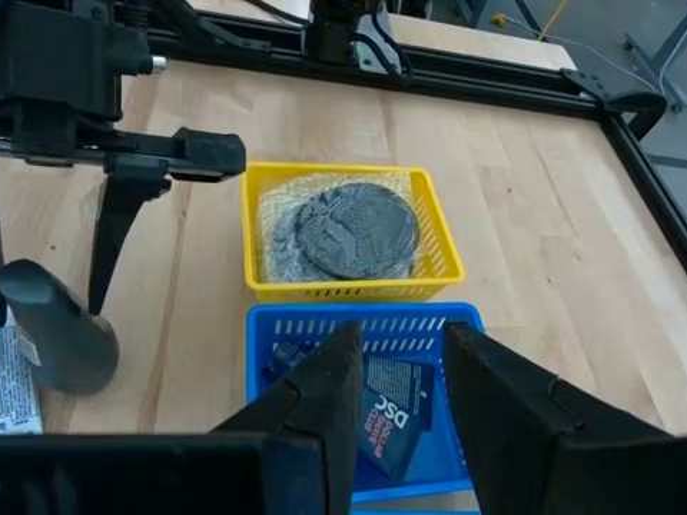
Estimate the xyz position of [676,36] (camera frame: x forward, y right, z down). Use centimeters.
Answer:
(243.0, 178.5, -118.6)

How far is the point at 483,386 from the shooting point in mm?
79

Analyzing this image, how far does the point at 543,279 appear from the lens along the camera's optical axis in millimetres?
417

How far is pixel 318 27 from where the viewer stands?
0.495 m

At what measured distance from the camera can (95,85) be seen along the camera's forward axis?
0.636 feet

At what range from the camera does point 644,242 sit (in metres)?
0.478

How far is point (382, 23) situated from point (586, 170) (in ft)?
0.946

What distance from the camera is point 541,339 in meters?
0.378

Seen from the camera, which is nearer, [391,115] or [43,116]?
[43,116]

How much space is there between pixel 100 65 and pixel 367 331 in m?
0.209

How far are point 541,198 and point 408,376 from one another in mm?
276

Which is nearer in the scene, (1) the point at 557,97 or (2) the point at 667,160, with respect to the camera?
(1) the point at 557,97

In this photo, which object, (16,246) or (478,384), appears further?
(16,246)

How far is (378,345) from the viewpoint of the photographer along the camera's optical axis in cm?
32.3

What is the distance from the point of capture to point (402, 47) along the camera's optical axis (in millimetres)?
567

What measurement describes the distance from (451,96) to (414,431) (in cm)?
41.6

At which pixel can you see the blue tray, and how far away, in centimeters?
(434, 312), 30.6 centimeters

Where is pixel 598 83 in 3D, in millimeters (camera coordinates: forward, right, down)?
(611, 343, -233)
